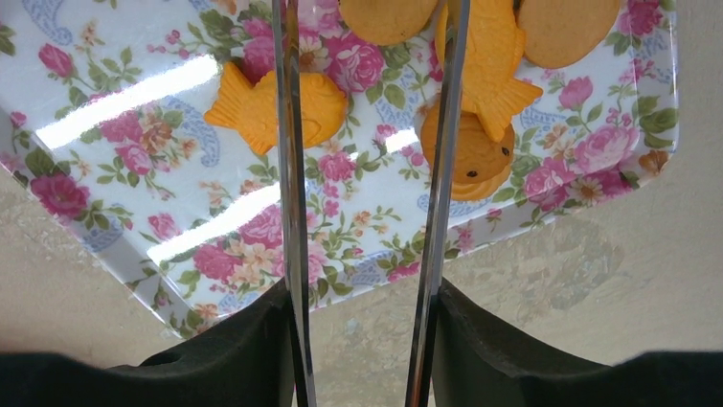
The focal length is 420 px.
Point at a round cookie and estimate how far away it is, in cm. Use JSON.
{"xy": [384, 21], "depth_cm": 16.9}
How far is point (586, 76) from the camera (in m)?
0.193
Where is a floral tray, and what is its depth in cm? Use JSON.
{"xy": [87, 79], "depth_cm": 18.5}
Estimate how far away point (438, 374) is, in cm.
11.8
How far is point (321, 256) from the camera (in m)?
0.244
